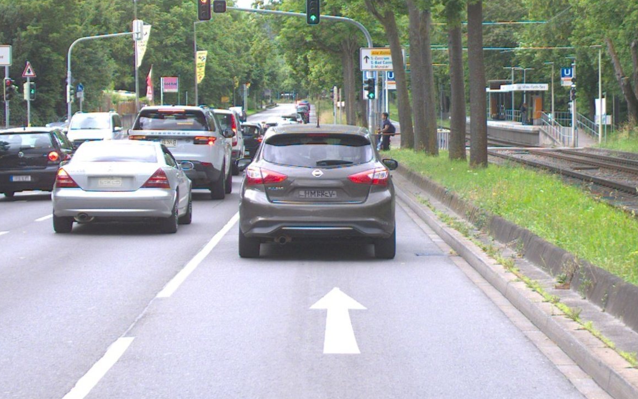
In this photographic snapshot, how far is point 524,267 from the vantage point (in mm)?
18066

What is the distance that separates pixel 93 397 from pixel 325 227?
935cm

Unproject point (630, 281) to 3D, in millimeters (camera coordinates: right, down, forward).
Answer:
(2453, 644, 14866)

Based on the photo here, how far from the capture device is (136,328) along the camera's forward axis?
14412 mm

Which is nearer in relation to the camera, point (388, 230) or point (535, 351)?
point (535, 351)

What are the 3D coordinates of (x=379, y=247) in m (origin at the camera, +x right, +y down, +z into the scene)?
(0.66, 0.53, 20.97)

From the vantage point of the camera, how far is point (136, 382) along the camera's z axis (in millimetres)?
11464

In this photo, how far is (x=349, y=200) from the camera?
2023cm

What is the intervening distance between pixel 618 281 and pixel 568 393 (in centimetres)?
369

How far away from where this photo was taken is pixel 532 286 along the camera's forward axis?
16762mm

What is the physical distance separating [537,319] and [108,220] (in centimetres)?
1142

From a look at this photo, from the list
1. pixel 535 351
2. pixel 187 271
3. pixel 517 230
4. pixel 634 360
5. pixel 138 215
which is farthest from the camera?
pixel 138 215

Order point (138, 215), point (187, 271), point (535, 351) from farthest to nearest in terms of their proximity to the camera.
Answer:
1. point (138, 215)
2. point (187, 271)
3. point (535, 351)

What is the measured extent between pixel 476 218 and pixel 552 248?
912 cm

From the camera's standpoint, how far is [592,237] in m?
19.3

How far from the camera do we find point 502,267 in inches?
749

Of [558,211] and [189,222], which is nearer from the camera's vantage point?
[558,211]

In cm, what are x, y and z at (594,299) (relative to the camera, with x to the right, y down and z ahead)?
(216, 78, 1482)

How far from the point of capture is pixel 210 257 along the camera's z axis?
71.5ft

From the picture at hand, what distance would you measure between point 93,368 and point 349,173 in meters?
8.27

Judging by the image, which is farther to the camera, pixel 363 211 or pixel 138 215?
pixel 138 215

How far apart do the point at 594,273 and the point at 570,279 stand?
6.24 ft

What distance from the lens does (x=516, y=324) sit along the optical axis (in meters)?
14.8
